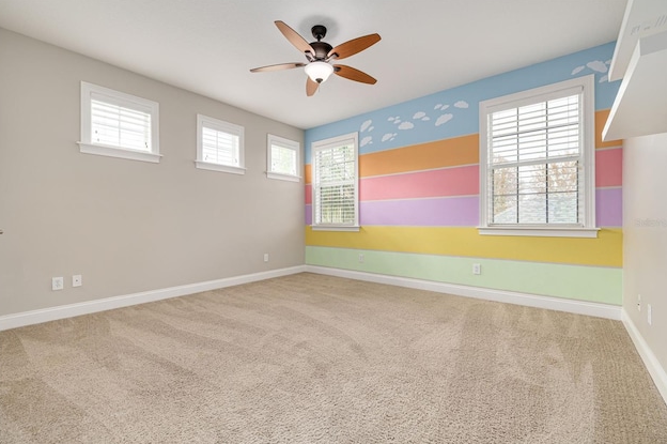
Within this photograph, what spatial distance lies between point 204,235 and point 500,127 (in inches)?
162

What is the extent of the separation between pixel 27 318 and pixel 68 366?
134 centimetres

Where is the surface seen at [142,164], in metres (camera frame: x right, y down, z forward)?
(-2.30, -0.70, 3.74)

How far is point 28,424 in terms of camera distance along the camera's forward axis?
1.53 meters

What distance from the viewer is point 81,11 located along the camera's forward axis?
262 cm

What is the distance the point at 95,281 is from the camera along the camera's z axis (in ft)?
11.0

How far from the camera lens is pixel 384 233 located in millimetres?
4892

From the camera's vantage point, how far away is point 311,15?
2660mm

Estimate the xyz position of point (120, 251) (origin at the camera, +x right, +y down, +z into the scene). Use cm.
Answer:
(-245, 34, 355)

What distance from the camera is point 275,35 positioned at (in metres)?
2.95

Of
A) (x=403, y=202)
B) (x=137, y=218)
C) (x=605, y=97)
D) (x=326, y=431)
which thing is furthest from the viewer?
(x=403, y=202)

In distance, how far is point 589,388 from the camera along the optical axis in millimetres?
1846

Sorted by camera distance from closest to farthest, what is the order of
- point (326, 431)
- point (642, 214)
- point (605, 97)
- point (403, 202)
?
point (326, 431), point (642, 214), point (605, 97), point (403, 202)

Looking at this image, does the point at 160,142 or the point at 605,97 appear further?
the point at 160,142

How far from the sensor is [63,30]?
286cm

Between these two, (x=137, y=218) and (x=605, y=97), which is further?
(x=137, y=218)

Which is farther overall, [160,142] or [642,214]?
[160,142]

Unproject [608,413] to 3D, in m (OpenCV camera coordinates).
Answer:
(1.43, 0.99, 1.62)

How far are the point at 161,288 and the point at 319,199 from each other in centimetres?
294

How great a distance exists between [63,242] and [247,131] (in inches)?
110

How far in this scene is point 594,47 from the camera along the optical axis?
10.4 feet

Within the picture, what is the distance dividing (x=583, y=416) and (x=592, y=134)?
2811mm

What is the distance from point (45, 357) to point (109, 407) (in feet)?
3.51
